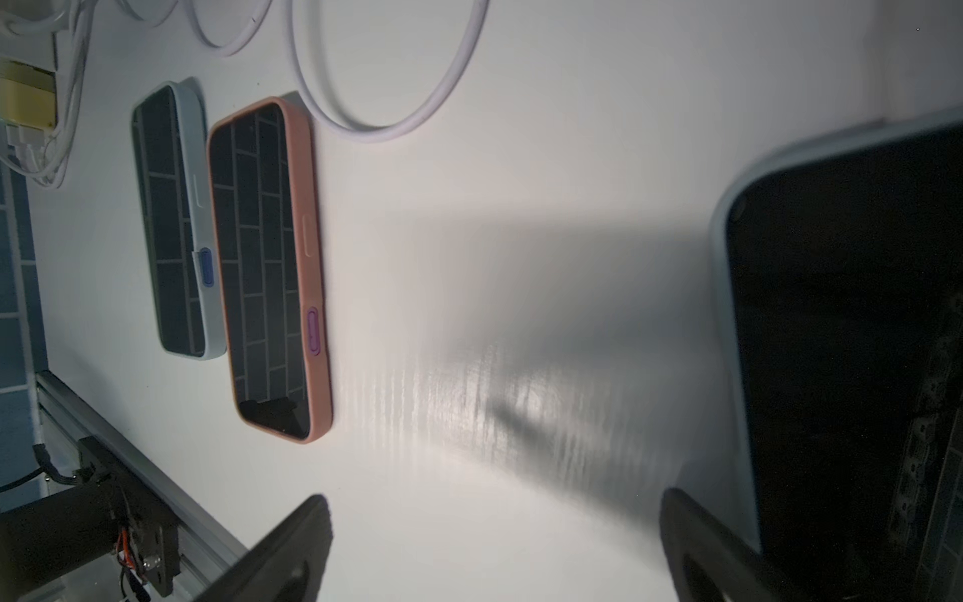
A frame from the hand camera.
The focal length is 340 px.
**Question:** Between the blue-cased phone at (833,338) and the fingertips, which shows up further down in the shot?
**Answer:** The fingertips

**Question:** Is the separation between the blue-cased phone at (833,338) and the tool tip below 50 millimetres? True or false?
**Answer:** False

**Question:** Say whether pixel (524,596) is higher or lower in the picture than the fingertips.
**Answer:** Lower

